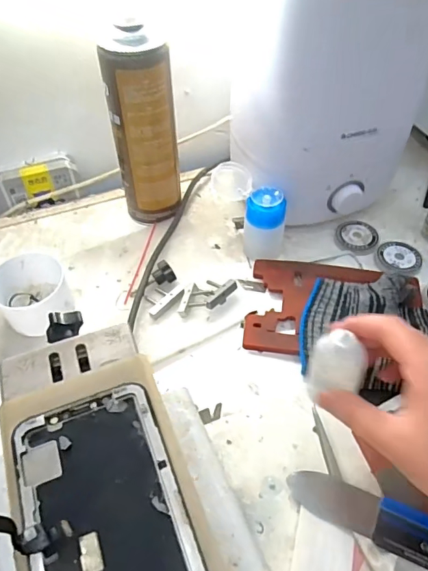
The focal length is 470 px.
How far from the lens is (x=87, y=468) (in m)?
0.22

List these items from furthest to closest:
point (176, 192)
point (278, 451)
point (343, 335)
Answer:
point (176, 192) > point (278, 451) > point (343, 335)

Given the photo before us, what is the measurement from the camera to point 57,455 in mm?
225

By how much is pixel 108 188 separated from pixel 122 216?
0.06m

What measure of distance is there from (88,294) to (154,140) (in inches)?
6.60

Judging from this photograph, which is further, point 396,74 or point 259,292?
point 259,292

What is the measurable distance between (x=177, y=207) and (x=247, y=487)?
31.3cm

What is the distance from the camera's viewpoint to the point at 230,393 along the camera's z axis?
0.41 metres

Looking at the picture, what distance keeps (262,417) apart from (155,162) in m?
0.28

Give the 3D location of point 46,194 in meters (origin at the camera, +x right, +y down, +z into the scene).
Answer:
(-0.197, -0.108, 0.556)

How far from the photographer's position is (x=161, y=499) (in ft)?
0.69

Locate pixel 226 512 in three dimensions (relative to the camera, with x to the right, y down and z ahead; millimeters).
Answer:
(7, 133, 275)

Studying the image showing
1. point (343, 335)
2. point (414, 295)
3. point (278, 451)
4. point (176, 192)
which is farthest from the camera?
point (176, 192)

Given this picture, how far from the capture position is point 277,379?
0.42 meters

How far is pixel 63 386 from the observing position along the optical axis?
25.2 cm

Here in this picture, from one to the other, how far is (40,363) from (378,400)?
245 millimetres

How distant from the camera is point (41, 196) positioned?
21.90 inches

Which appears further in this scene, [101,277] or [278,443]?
[101,277]

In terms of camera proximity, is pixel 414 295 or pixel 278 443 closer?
pixel 278 443

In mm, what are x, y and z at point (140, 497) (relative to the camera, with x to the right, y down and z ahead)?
(-33, 96, 213)

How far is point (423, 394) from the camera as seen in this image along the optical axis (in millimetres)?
275

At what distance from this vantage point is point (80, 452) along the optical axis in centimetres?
22.7

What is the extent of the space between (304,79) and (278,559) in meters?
0.37
